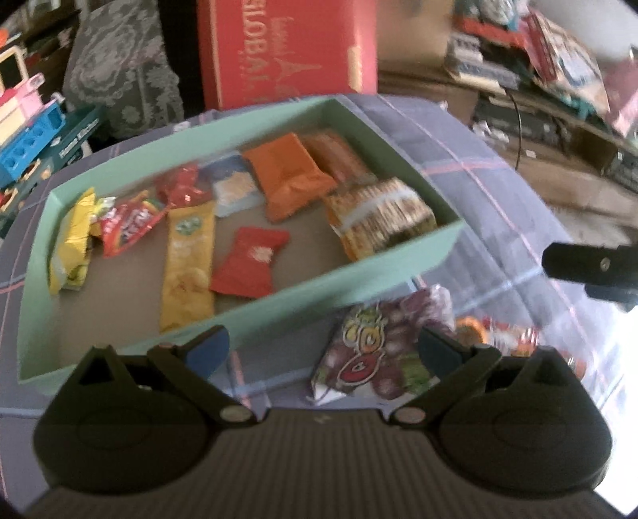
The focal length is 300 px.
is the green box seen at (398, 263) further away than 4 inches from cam Yes
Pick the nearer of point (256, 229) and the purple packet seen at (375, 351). The purple packet seen at (375, 351)
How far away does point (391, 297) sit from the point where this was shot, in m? Approx. 0.242 meters
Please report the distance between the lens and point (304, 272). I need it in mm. Approx. 250 millimeters
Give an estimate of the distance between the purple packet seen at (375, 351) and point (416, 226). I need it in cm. Approx. 10.5 centimeters
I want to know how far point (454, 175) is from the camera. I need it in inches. Approx. 13.4 inches
